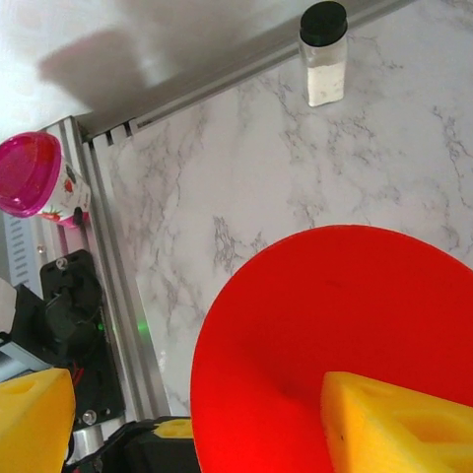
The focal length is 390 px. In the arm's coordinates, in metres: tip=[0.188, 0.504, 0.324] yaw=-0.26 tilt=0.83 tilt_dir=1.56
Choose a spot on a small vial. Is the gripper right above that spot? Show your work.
Small vial: pixel (324, 20)
Going straight down, the gripper lands at: (209, 389)
Offset right in the picture ≈ 0.072 m
Offset up in the picture ≈ 0.325 m
Picture right, in the arm's axes = (cos(yaw), sin(yaw)) = (cos(-0.26), sin(-0.26)) = (0.966, -0.257)
Picture up, in the arm's axes = (-sin(yaw), cos(yaw)) = (0.257, 0.966)
Move = offset right × picture right + offset up × picture up = 0.072 × (0.966, -0.257) + 0.325 × (0.257, 0.966) = (0.153, 0.295) m
Target = tip + move = (0.188, 0.504) + (0.153, 0.295) = (0.341, 0.799) m
Distance to move = √(0.153² + 0.295²) = 0.332 m
Lined up (within 0.02 m)? 0.332 ≥ 0.02, so no
